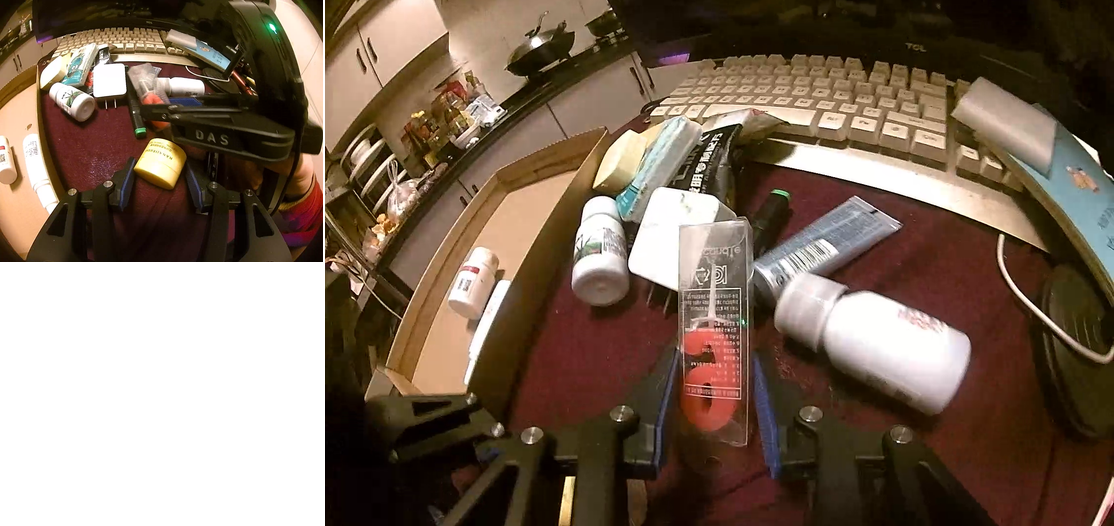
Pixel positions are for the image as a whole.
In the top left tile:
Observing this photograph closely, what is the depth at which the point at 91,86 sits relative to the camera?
15.9 centimetres

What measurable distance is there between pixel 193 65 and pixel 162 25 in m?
0.168

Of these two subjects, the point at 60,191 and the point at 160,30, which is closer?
the point at 60,191

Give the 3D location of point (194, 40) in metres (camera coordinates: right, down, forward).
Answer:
(0.095, -0.254, 0.264)

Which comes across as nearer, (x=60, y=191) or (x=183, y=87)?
(x=60, y=191)

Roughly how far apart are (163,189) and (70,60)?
245 mm

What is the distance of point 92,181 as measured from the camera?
106mm

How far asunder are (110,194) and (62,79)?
198 millimetres

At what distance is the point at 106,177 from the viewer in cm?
11.3

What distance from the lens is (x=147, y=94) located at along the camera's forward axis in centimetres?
15.0

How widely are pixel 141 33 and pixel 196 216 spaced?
0.401 m

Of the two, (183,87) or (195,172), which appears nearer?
(195,172)

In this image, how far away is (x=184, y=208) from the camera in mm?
111

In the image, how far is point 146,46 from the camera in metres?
0.238

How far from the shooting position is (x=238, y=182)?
0.138 meters

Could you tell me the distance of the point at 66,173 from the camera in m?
0.101

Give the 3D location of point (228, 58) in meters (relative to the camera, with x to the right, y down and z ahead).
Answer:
(0.219, -0.240, 0.306)
